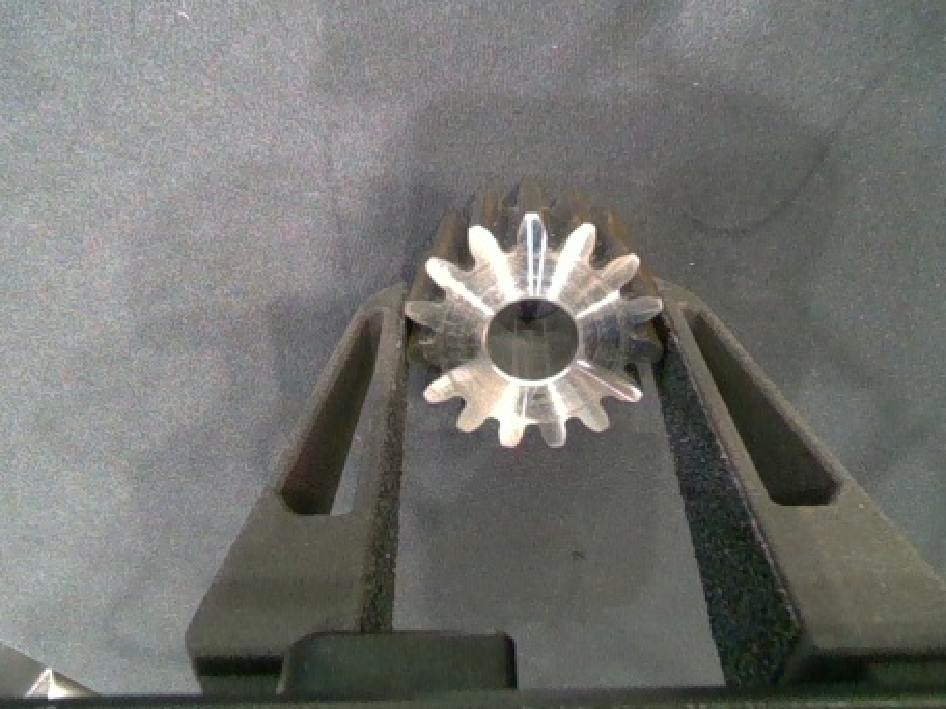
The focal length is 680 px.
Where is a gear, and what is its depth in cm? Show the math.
Location: (536, 363)
Endpoints: (408, 301), (632, 354)
Span in the image = sqrt((632 - 408)^2 + (354 - 301)^2) = 230 px
Actual span ≈ 3.7 cm
Distance from the camera = focal length * actual span / span in the image = 680 * 3.7 / 230 = 10.9 cm
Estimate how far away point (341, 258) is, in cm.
13.0
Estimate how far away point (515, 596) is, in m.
0.168
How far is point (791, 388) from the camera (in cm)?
13.5
